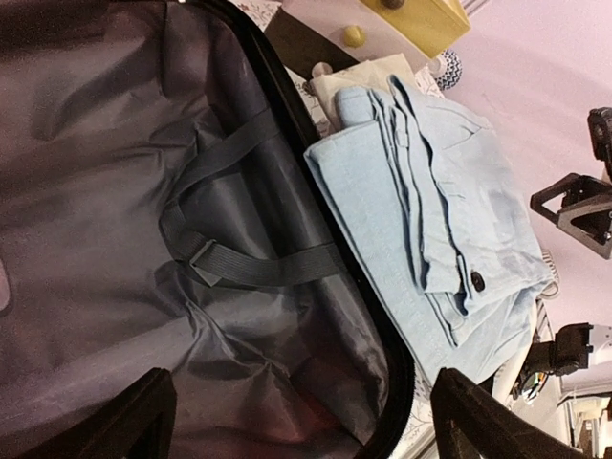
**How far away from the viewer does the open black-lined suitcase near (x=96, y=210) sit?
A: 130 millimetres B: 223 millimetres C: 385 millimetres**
B

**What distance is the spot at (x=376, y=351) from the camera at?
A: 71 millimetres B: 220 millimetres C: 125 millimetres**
B

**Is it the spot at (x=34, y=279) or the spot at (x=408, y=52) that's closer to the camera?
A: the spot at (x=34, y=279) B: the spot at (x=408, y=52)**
A

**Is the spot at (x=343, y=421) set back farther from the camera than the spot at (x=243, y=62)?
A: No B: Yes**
A

